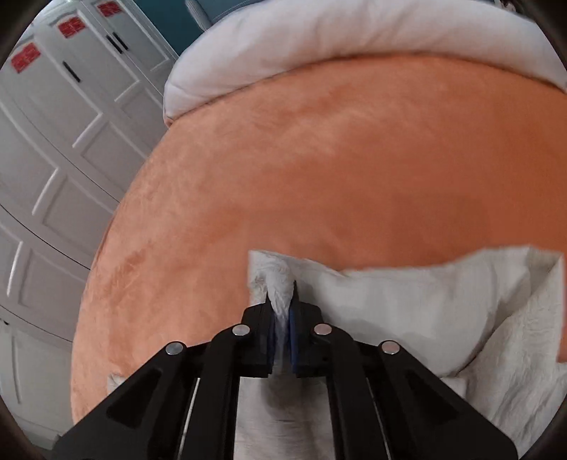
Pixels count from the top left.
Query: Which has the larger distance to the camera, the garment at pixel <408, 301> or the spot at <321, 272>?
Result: spot at <321, 272>
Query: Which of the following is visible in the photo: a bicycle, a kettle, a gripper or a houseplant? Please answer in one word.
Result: Gripper
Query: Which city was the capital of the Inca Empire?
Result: Cusco
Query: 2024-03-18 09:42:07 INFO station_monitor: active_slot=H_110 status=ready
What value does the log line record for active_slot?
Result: H_110
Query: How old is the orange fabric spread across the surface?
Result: The age of the orange fabric cannot be determined from the photo.
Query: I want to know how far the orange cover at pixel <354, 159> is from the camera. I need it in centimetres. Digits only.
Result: 17.9
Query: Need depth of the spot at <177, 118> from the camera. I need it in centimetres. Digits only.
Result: 60.0
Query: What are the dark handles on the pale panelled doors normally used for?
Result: Opening and closing the doors
